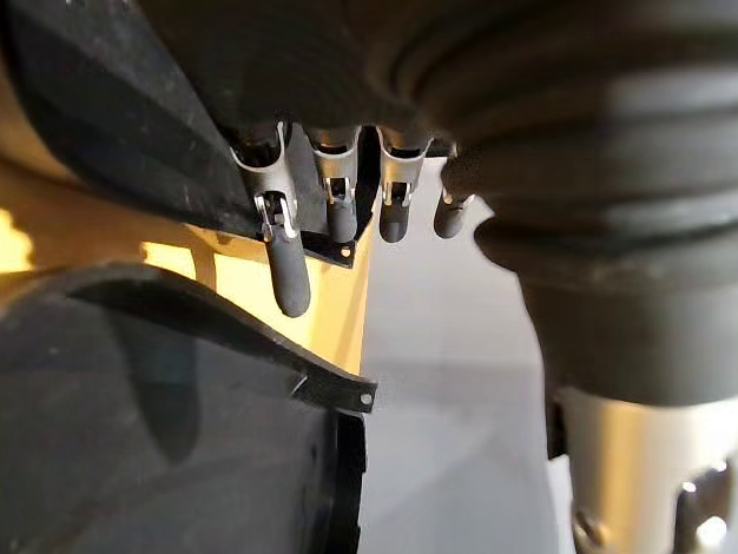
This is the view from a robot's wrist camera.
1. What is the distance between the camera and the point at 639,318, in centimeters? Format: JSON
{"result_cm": 4.3}
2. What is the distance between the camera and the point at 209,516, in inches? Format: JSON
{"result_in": 5.0}
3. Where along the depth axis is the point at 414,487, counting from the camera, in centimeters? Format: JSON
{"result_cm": 59.4}
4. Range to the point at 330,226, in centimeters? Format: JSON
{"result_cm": 15.1}
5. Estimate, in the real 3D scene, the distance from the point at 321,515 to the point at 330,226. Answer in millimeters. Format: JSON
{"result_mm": 209}
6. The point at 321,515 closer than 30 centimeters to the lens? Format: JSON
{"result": true}
